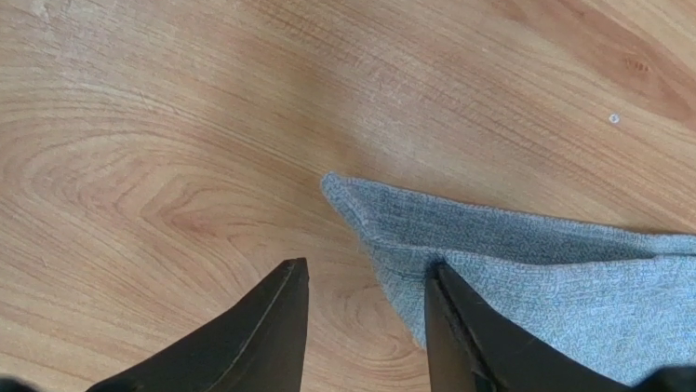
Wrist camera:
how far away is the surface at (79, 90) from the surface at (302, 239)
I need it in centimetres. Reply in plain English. The surface at (302, 239) and the surface at (79, 90) are 6.8 cm apart.
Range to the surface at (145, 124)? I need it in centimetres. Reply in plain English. The distance from the camera to the surface at (145, 124) is 15.1 cm.
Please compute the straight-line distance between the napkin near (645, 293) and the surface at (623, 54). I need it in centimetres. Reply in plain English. The real-world distance between the napkin near (645, 293) and the surface at (623, 54) is approximately 7.8 cm.
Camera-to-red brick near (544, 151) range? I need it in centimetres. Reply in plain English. The camera can't see the red brick from here.
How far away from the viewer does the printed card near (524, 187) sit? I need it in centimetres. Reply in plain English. I'd need a view that shows the printed card, and this one doesn't.
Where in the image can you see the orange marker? I can't see the orange marker here.
